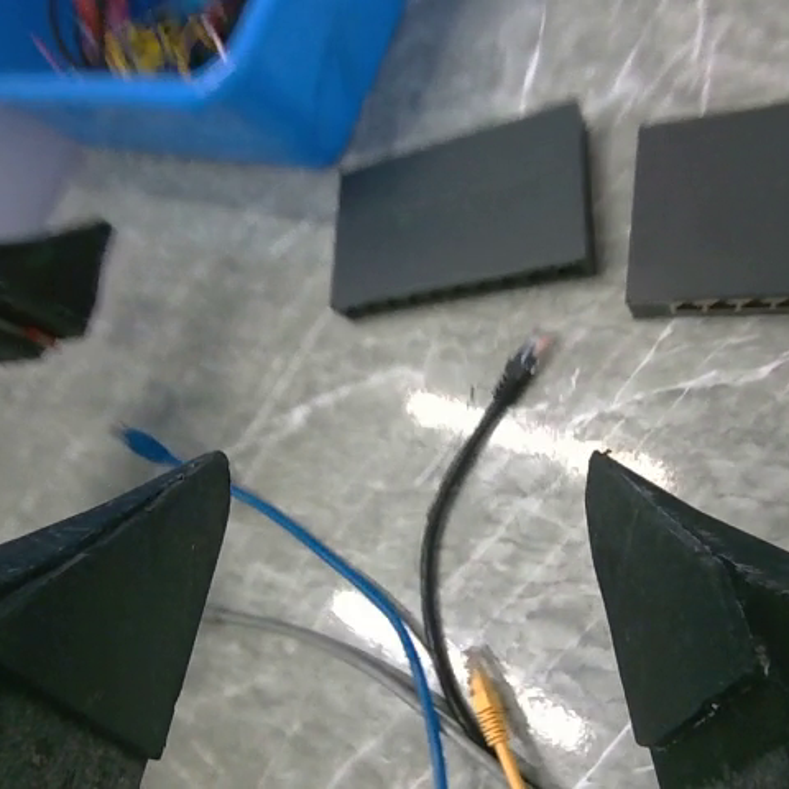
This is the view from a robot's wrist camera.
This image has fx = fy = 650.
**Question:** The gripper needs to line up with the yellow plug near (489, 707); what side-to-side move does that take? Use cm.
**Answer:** Right 3.4 centimetres

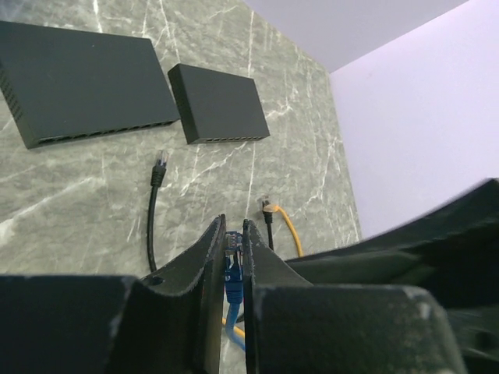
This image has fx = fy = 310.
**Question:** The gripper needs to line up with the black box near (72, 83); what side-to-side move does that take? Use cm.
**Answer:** Left 15.5 centimetres

